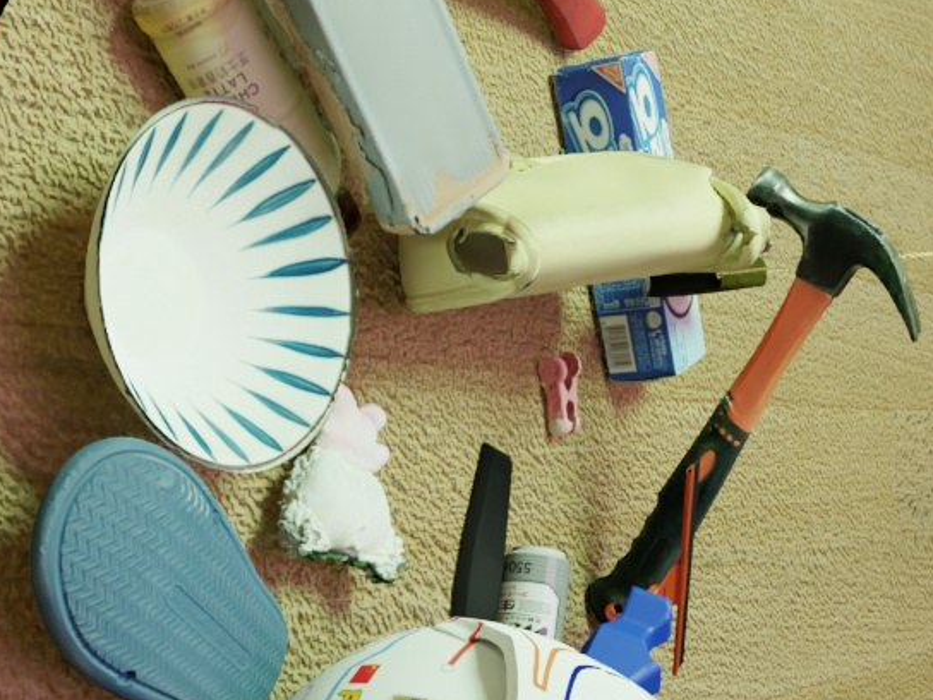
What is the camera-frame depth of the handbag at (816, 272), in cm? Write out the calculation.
Opposite edges: (651, 277), (904, 270)
Physical size across the line of sight ≈ 16.6 cm
Size in pixels = √((904 − 651)² + (277 − 270)²) = 253 px
Focal length ≈ 1570 px
Depth = focal length × physical size ÷ size in pixels = 1570 × 16.6 ÷ 253 = 103.0 cm
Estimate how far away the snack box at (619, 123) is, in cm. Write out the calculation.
Opposite edges: (602, 57), (659, 377)
Physical size across the line of sight ≈ 23.0 cm
Size in pixels = √((659 − 602)² + (377 − 57)²) = 325 px
Depth = focal length × physical size ÷ size in pixels = 1570 × 23.0 ÷ 325 = 111.1 cm
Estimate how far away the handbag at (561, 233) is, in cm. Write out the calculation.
Opposite edges: (400, 257), (771, 217)
Physical size across the line of sight ≈ 22.3 cm
Size in pixels = √((771 − 400)² + (257 − 217)²) = 373 px
Depth = focal length × physical size ÷ size in pixels = 1570 × 22.3 ÷ 373 = 93.9 cm
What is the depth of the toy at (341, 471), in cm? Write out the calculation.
Opposite edges: (346, 384), (371, 575)
Physical size across the line of sight ≈ 10.7 cm
Size in pixels = √((371 − 346)² + (575 − 384)²) = 193 px
Depth = focal length × physical size ÷ size in pixels = 1570 × 10.7 ÷ 193 = 87.0 cm
